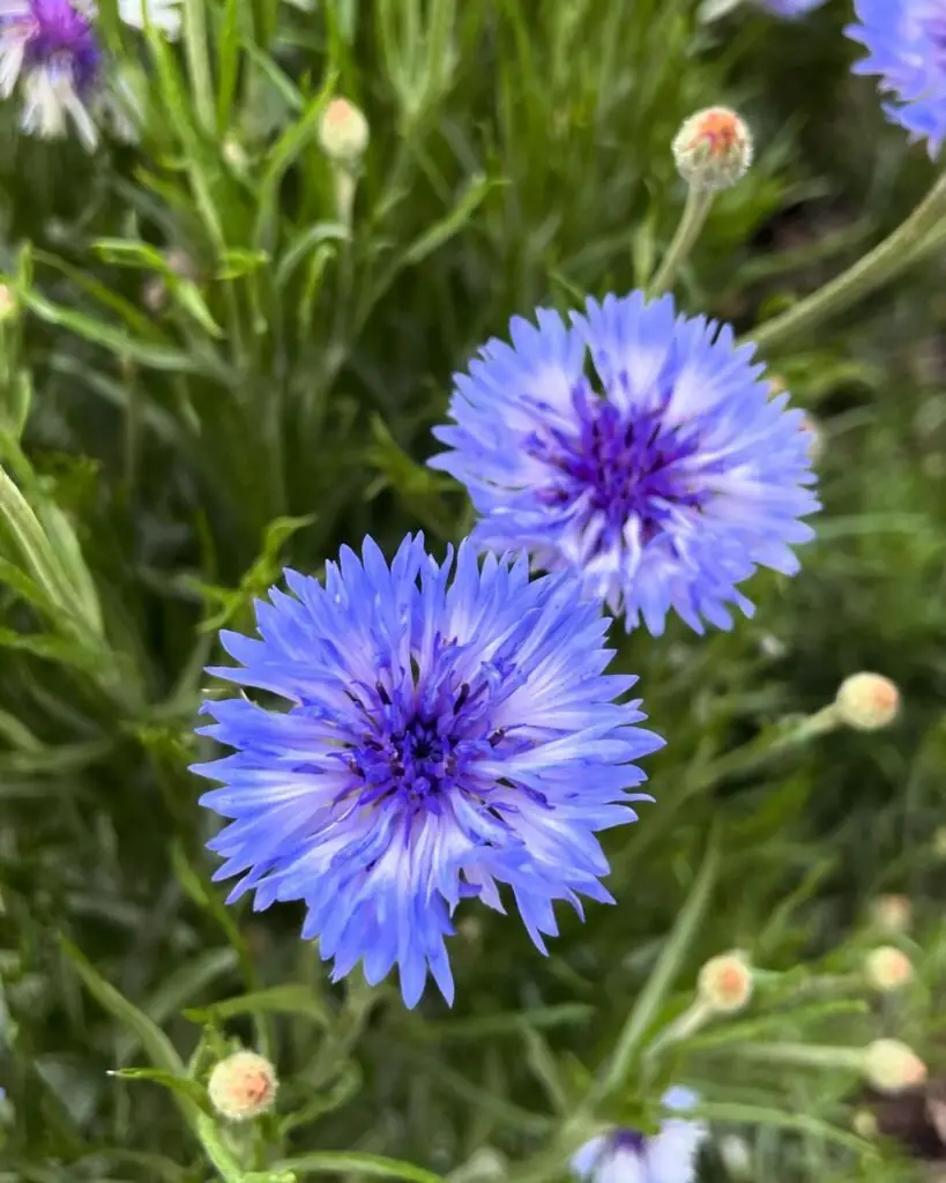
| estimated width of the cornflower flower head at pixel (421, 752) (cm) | 5 |
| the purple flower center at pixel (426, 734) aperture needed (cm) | 2 |
